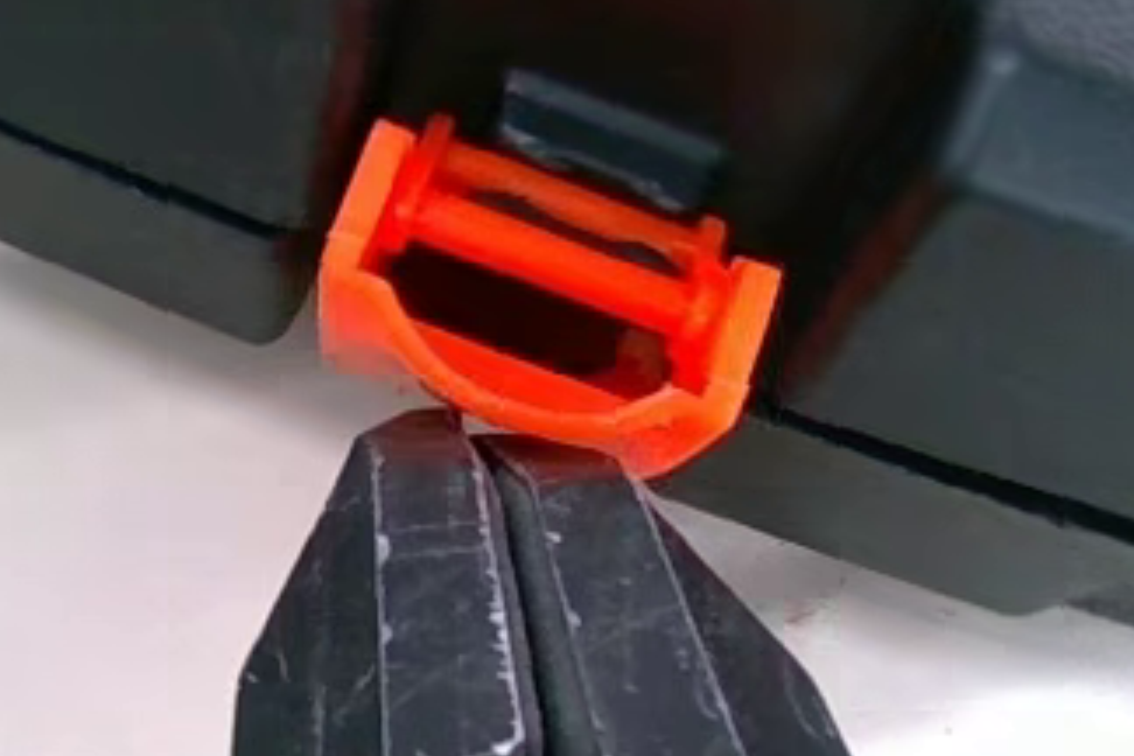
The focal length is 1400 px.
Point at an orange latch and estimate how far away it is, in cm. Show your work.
Pixel: (474, 257)
Edges: (338, 224), (749, 374)
Size in pixels = √((749 − 338)² + (374 − 224)²) = 438 px
Physical size ≈ 2.7 cm
Depth = focal length × physical size / size in pixels = 1400 × 2.7 / 438 = 8.6 cm
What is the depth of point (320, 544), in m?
0.08
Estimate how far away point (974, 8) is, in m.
0.07
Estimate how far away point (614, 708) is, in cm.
6.4
